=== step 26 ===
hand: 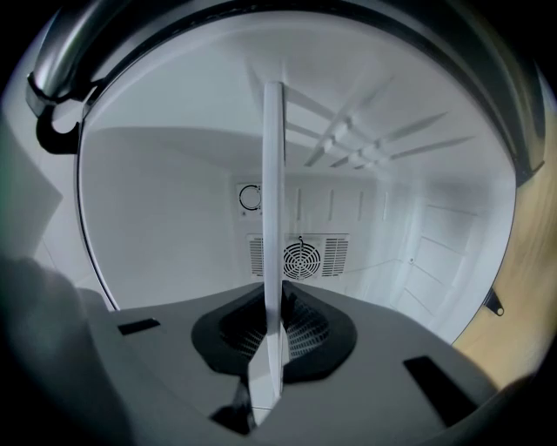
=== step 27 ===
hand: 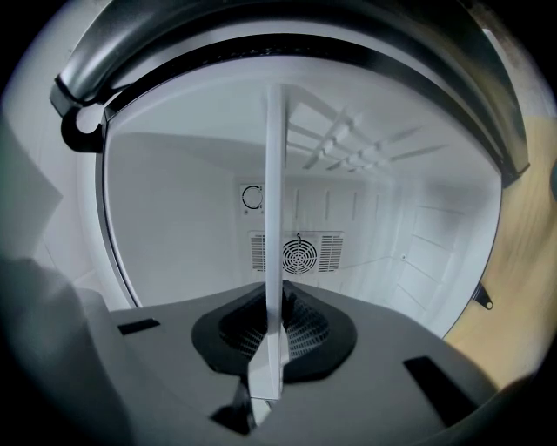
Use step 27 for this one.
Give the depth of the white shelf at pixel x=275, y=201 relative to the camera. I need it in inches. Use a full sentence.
From where the picture was taken, the white shelf at pixel x=275, y=201 is about 2.8 in away.
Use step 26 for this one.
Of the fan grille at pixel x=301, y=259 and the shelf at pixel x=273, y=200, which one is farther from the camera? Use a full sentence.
Seen from the camera, of the shelf at pixel x=273, y=200 and the fan grille at pixel x=301, y=259 the further one is the fan grille.
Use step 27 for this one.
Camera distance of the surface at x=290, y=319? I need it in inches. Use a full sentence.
From the lens, the surface at x=290, y=319 is about 3.2 in away.
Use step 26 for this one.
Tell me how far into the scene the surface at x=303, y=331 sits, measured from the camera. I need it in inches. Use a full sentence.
From where the picture was taken, the surface at x=303, y=331 is about 2.7 in away.
